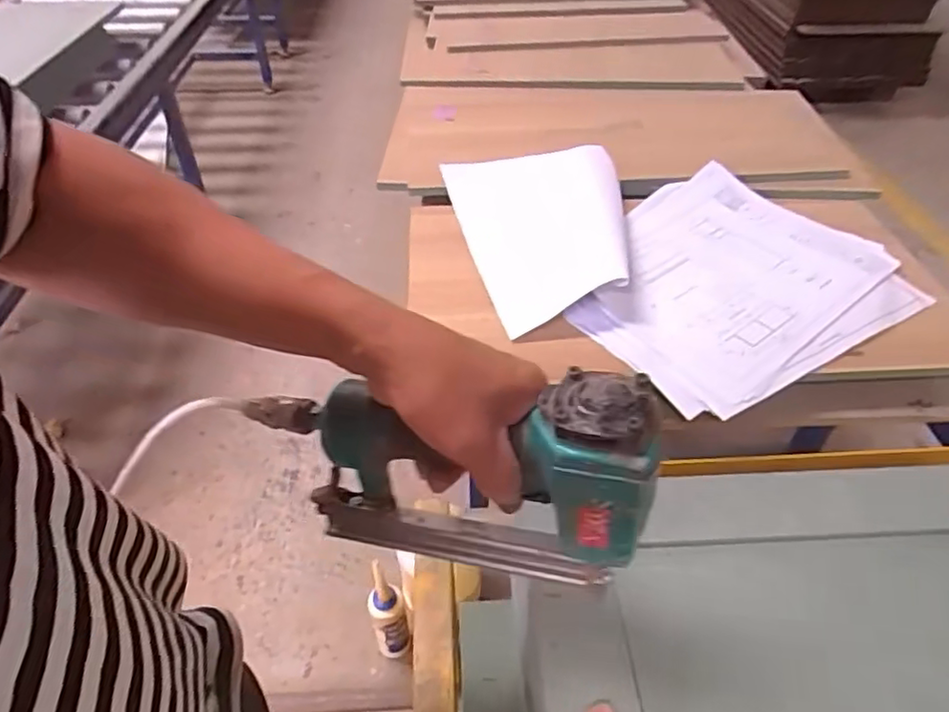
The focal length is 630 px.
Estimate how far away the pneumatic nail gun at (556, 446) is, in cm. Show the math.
Opposite edges: (241, 411), (657, 411)
True size ≈ 26.2 cm
Size in the image = 657 − 241 = 416 px
Distance from the camera = focal length × true size / size in the image = 630 × 26.2 / 416 = 39.7 cm
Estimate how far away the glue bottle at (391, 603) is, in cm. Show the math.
Opposite edges: (373, 560), (401, 658)
True size ≈ 18.0 cm
Size in the image = √((401 − 373)² + (658 − 560)²) = 102 px
Distance from the camera = focal length × true size / size in the image = 630 × 18.0 / 102 = 111.2 cm
